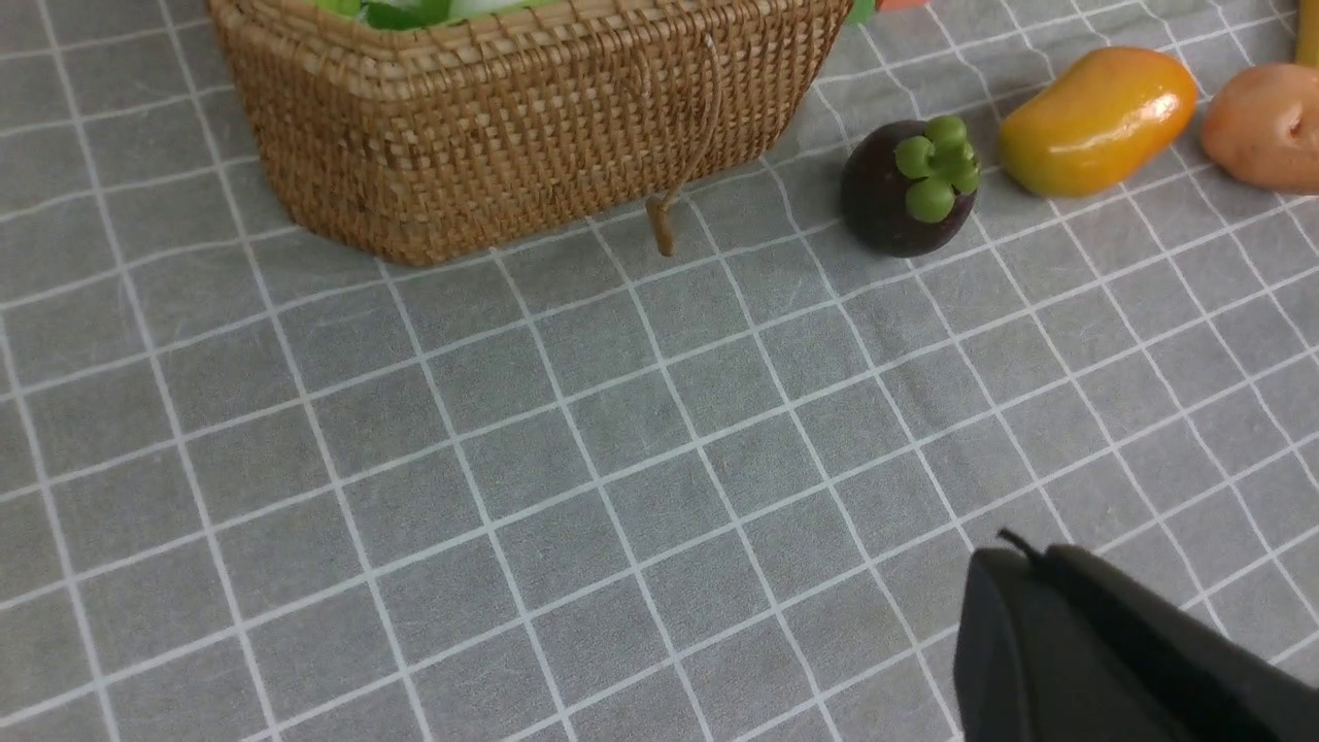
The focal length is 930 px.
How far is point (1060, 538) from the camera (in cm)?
43.5
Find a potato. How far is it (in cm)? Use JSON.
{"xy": [1261, 120], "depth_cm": 49.0}
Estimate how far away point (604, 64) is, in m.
0.341
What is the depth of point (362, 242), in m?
0.397
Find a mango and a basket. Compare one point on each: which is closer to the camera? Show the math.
Mango: at (1110, 114), depth ≈ 46.8 cm
Basket: at (460, 135), depth ≈ 34.1 cm
Compare the depths: 34.1 < 46.8
Answer: basket
